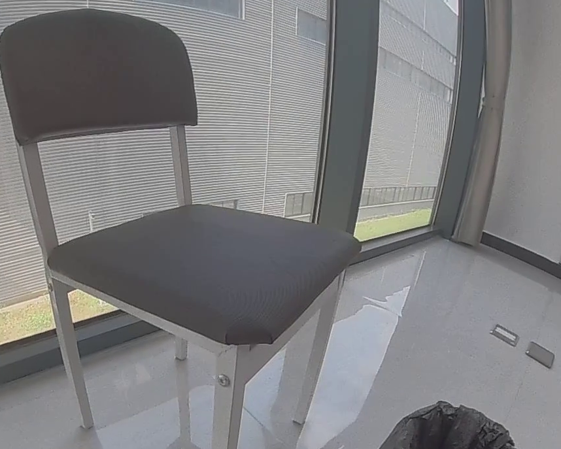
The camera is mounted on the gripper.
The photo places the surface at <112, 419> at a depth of 59 cm.
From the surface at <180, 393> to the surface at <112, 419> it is 18 cm.
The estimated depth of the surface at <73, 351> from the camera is 50 cm.
